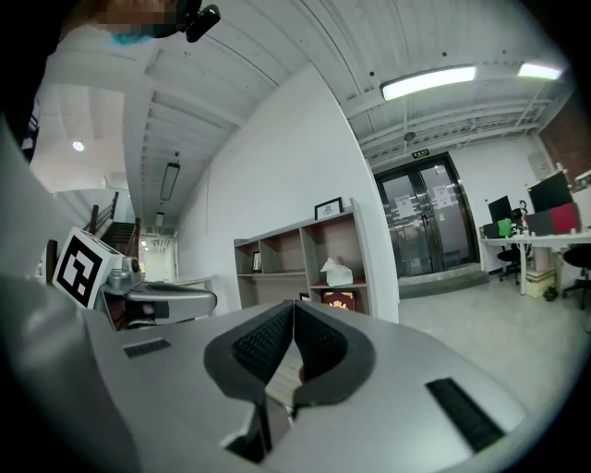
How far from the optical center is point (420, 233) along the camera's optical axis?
7.135 ft

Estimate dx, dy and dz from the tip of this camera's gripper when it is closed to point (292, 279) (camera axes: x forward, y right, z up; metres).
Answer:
(0.697, -0.021, -0.217)

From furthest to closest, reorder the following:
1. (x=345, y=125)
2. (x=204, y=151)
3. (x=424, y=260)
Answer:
(x=424, y=260) → (x=204, y=151) → (x=345, y=125)

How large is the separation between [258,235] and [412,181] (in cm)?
312.4

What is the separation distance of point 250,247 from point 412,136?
2.508 m

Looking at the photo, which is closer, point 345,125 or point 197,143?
point 345,125

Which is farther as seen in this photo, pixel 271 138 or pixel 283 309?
pixel 271 138

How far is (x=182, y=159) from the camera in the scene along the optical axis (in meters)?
1.775

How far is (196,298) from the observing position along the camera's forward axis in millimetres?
129

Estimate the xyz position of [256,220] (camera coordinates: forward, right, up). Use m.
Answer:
(1.042, -0.312, 0.105)

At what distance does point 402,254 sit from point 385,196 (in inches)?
49.73

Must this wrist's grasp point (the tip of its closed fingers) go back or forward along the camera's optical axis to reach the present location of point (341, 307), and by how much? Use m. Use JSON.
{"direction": "forward", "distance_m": 0.450}

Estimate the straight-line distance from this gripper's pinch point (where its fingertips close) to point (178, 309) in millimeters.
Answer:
121

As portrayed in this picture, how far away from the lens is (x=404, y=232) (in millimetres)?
2379

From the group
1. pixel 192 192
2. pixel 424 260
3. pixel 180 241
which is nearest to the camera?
pixel 424 260

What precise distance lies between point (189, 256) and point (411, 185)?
4.726 meters

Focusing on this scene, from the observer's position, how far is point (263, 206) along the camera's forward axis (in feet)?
3.268

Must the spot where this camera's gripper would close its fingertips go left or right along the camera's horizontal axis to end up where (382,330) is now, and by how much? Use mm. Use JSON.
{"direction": "right", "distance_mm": 53}

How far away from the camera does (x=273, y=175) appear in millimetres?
953

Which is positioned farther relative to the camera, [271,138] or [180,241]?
[180,241]

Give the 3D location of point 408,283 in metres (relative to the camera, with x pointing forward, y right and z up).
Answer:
(2.217, 2.186, -0.963)

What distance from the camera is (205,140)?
1.616 meters

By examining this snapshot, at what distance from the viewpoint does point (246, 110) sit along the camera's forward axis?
4.221 ft

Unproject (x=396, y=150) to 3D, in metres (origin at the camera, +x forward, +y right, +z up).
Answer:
(2.135, 1.946, 1.641)

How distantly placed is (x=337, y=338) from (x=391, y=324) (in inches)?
1.32

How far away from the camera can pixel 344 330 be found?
0.064 m

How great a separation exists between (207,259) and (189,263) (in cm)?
118.8
